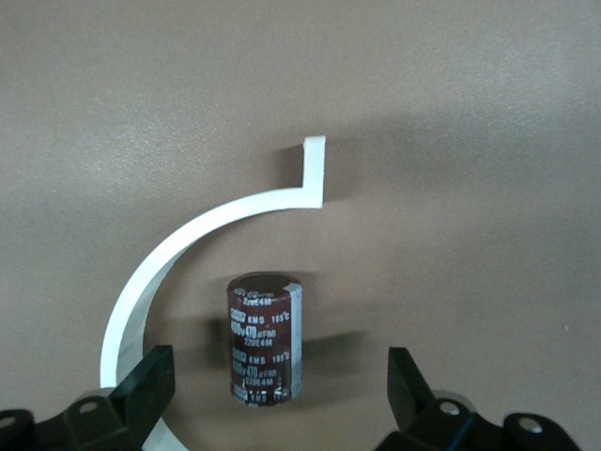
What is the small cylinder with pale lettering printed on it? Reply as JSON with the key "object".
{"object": "electrolytic capacitor"}
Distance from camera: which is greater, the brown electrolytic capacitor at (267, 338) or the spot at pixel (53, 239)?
the spot at pixel (53, 239)
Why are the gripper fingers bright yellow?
They aren't yellow; they're black.
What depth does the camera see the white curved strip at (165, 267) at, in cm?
13.9cm
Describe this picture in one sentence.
A dark brown cylindrical capacitor with pale printing lies beside a white curved strip on a plain greyish-tan surface, with two black gripper fingers at the bottom edge.
